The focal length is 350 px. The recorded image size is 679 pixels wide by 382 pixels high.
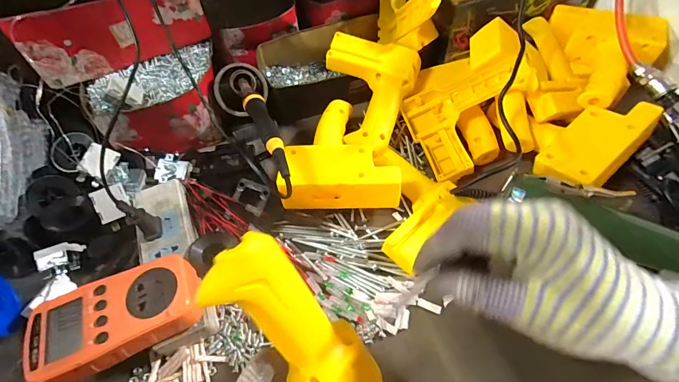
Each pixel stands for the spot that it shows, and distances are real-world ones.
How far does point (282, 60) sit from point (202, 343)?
40.2 cm

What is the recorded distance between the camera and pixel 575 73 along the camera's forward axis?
0.454 metres

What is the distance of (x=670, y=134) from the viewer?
14.68 inches

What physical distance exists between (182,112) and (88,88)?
0.409 feet

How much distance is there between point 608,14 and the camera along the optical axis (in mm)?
404

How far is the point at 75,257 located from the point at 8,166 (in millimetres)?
126

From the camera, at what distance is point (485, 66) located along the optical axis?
41.6 cm

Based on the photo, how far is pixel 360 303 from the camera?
1.091ft

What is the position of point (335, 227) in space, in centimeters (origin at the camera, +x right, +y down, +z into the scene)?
(-0.4, 4.0, 38.2)

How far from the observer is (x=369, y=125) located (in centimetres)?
41.2

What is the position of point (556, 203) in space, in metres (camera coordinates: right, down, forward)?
(0.126, 0.007, 0.203)

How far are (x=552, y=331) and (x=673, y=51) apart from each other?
44.9 cm

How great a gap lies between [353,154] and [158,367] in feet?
0.904

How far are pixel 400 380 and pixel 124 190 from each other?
34.7 cm

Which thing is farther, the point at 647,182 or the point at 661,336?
the point at 647,182

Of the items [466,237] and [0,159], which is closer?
[466,237]

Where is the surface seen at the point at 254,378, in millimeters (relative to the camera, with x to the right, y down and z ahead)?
(-51, 111, 207)

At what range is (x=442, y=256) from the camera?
0.211m

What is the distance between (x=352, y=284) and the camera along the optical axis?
0.343 meters

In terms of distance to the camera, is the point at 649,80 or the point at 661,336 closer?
the point at 661,336

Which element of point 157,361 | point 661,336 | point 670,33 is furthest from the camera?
point 670,33

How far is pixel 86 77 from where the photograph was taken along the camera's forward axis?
1.429 feet

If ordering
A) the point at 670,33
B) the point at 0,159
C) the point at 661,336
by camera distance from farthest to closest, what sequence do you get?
the point at 670,33 → the point at 0,159 → the point at 661,336
